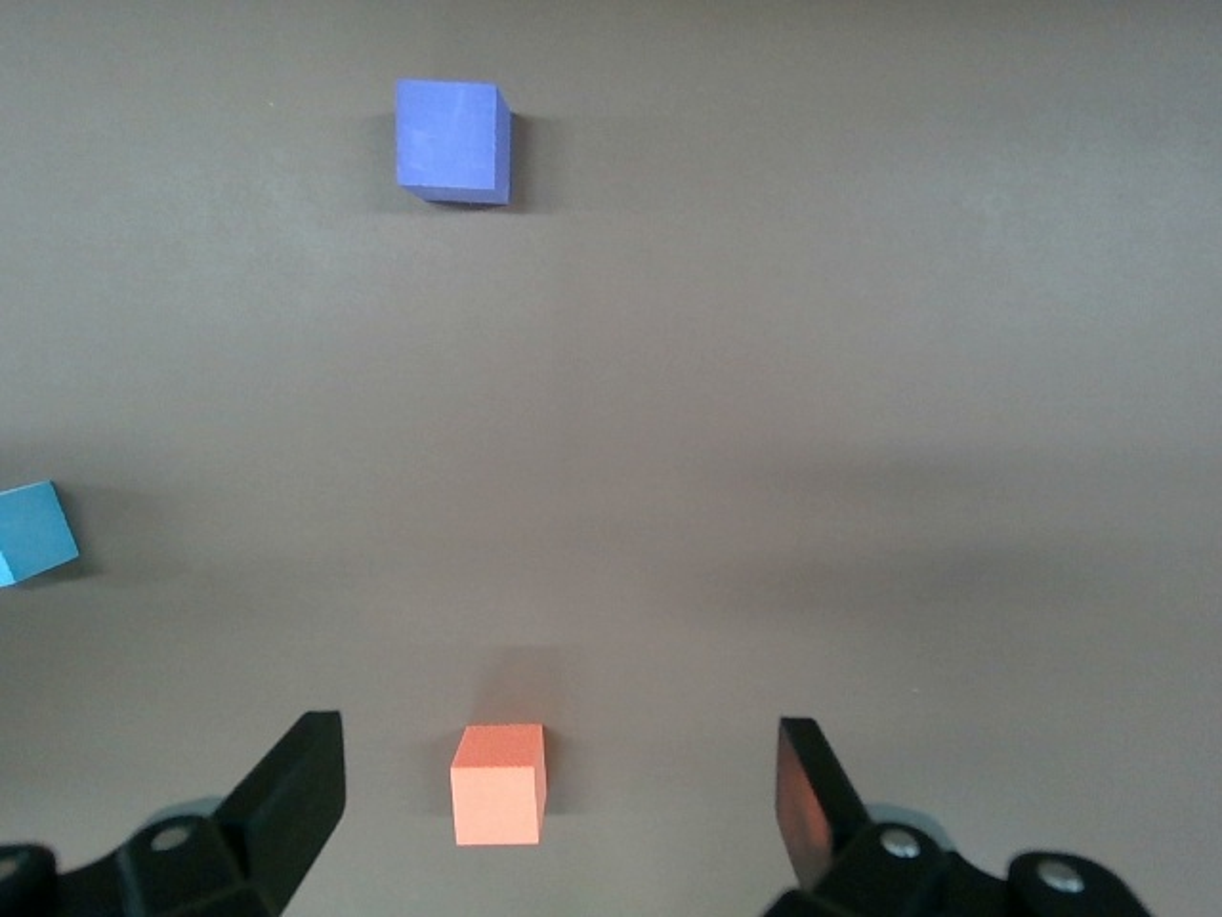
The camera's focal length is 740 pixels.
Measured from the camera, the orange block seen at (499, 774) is 527 mm away.
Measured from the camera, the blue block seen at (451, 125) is 439 mm away.
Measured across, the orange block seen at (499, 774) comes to 68 mm.
